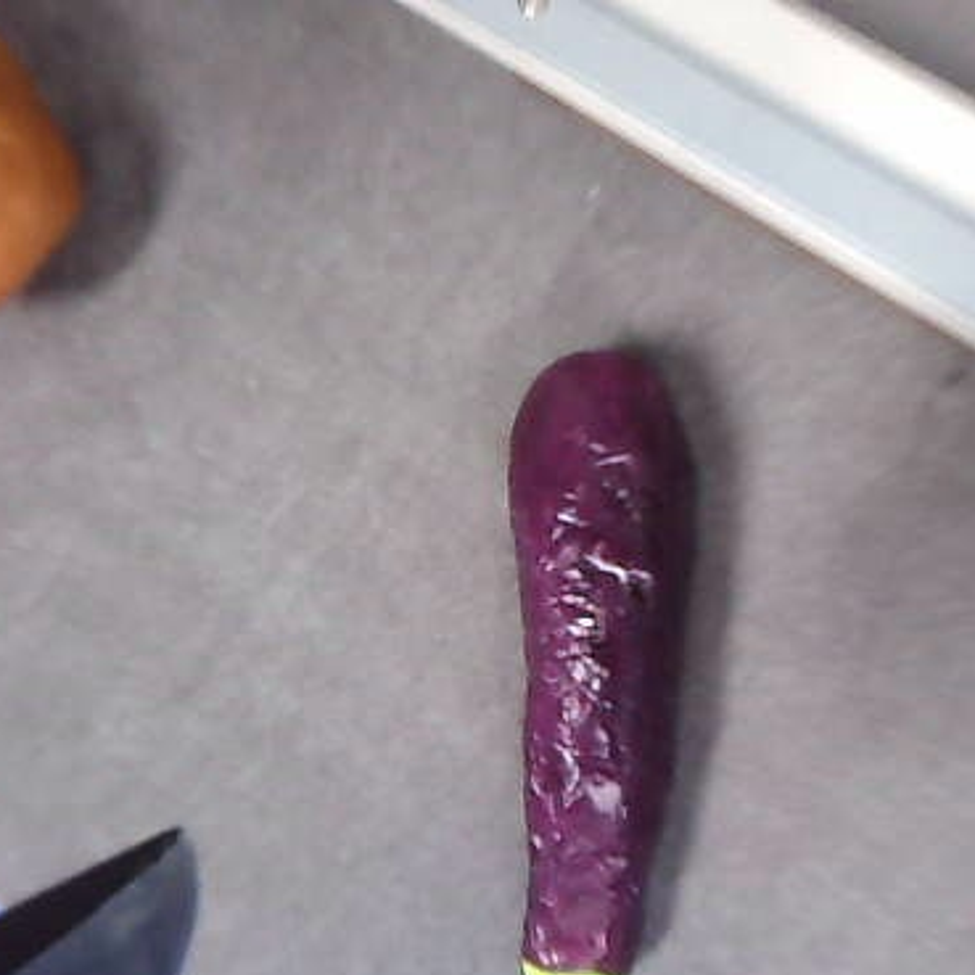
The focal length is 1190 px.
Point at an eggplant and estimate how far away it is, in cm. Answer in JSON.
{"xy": [603, 474], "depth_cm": 26.7}
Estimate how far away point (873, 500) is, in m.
0.293
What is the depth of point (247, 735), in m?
0.313
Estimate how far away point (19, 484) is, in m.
0.318
